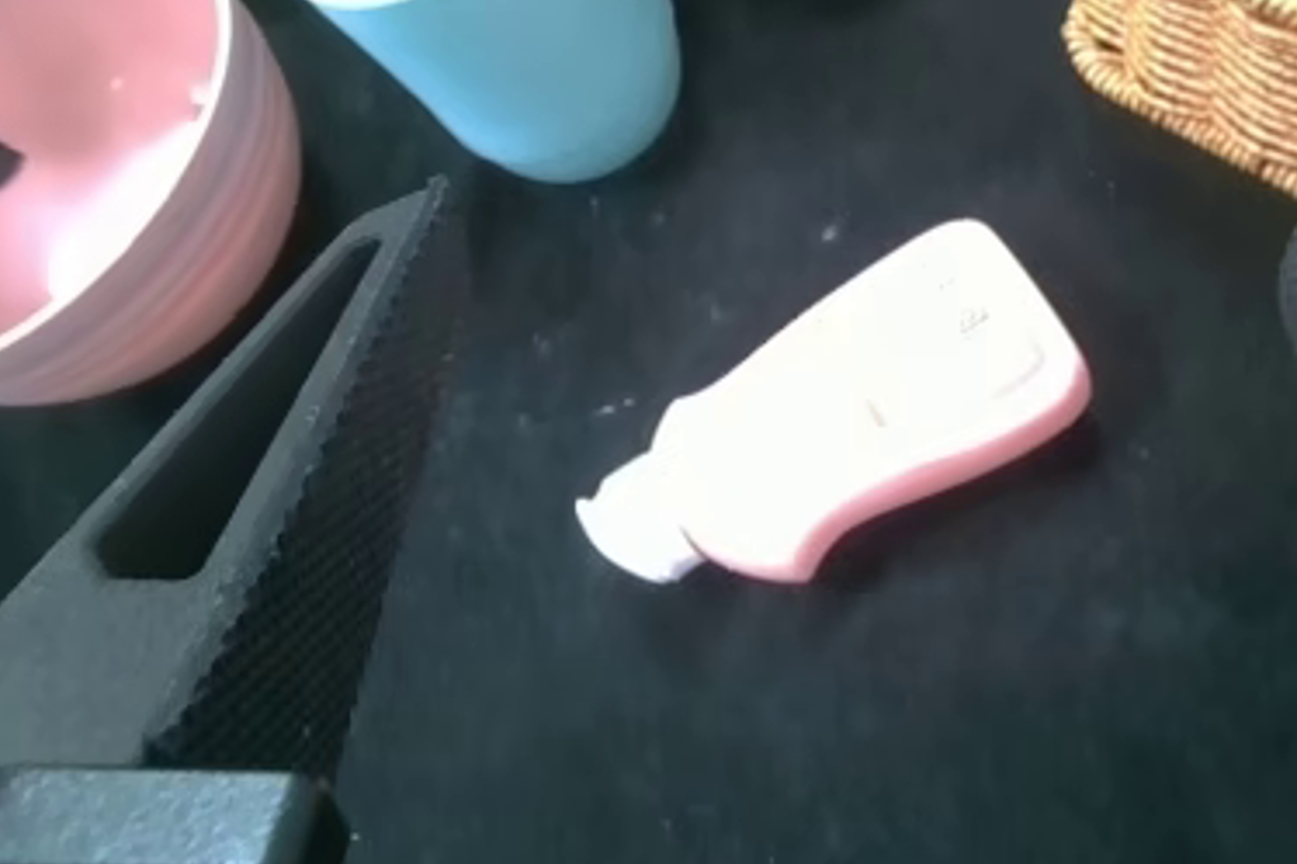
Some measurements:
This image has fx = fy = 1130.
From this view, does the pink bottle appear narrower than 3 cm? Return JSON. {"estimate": false}
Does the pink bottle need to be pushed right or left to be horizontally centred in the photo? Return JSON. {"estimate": "left"}
